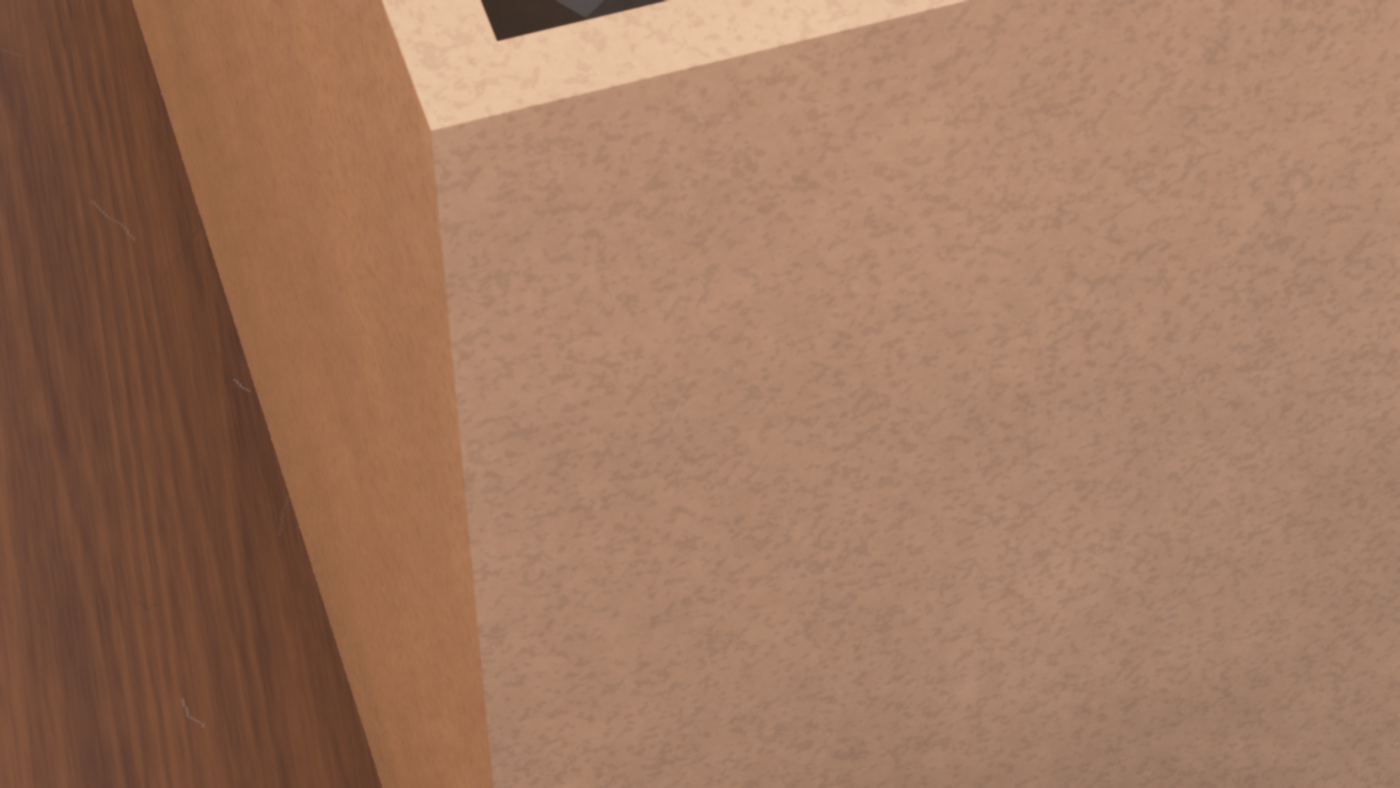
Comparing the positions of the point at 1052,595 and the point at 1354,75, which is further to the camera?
the point at 1052,595

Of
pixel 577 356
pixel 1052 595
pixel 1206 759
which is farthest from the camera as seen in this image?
pixel 1206 759

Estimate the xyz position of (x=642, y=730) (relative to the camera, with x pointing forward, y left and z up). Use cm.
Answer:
(37.0, 0.6, -3.4)

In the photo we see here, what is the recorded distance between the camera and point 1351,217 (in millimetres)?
340

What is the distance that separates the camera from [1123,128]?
0.319 m

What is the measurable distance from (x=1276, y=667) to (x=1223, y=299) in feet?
0.234

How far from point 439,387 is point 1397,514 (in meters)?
0.114

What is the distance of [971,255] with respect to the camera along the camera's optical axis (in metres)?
0.326

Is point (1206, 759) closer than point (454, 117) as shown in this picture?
No

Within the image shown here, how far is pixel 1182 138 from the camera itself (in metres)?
0.323

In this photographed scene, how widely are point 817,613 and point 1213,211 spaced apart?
6.1 cm

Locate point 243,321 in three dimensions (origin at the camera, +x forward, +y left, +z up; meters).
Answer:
(0.543, 0.068, 0.011)

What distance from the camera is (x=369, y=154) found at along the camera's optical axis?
33.5 cm

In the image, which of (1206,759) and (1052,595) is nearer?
(1052,595)

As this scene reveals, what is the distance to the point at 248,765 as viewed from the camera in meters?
0.512

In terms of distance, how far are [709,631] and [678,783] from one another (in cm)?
2.7

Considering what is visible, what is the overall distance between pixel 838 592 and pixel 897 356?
0.036m

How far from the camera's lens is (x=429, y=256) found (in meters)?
0.311

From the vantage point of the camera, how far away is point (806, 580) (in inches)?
14.10

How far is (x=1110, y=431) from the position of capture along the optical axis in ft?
1.165

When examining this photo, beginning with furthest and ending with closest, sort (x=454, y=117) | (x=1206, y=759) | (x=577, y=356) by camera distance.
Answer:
1. (x=1206, y=759)
2. (x=577, y=356)
3. (x=454, y=117)

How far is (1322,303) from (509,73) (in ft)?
0.312

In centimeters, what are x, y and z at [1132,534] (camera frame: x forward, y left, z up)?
(37.1, -4.4, -1.4)
